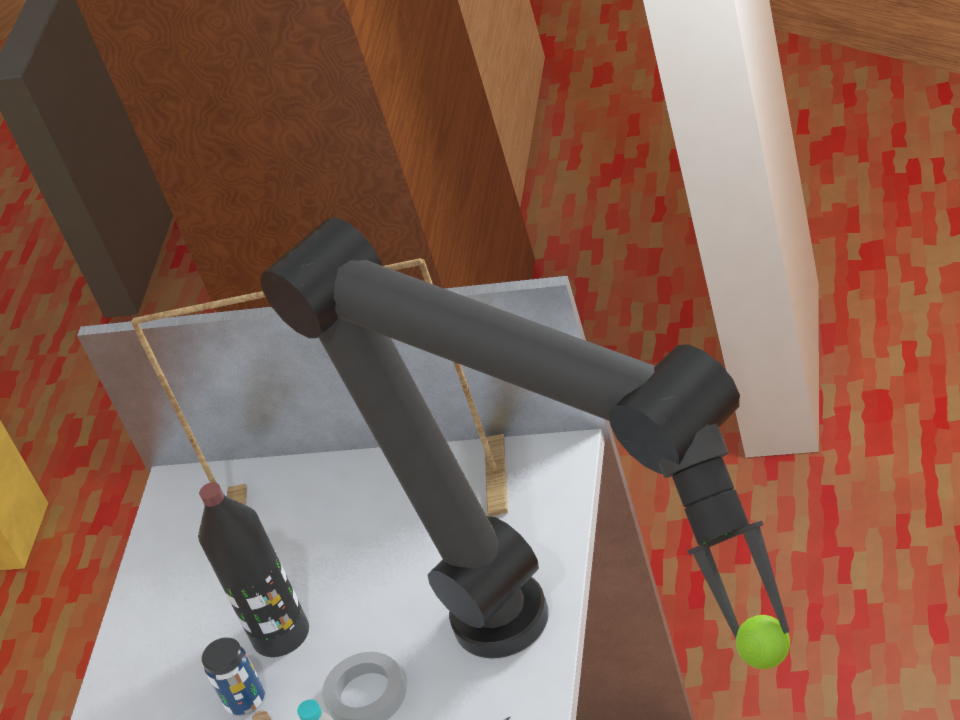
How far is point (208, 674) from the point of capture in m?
2.736

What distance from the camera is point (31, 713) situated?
3947 mm

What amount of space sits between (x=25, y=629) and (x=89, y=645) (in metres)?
0.169

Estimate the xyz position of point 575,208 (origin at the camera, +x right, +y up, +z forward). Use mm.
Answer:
(226, 359, 4684)

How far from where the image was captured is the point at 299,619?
9.314 ft

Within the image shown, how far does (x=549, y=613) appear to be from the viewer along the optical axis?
278.3 centimetres

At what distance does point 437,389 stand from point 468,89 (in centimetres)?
126.9

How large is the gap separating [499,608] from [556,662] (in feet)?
0.366

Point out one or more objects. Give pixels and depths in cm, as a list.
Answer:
- jar (232, 676): 272.5 cm

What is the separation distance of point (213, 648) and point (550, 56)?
2758mm

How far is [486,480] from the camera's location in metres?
2.986

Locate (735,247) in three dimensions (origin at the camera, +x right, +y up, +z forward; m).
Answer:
(0.463, 0.204, 3.587)

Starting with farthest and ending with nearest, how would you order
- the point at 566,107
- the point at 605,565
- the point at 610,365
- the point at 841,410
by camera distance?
the point at 566,107
the point at 841,410
the point at 605,565
the point at 610,365

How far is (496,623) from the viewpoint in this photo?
107.74 inches

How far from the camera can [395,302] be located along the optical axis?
238.7 centimetres

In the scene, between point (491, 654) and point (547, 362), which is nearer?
point (547, 362)

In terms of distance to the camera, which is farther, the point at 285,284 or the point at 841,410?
the point at 841,410

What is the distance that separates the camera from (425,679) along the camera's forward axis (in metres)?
2.751
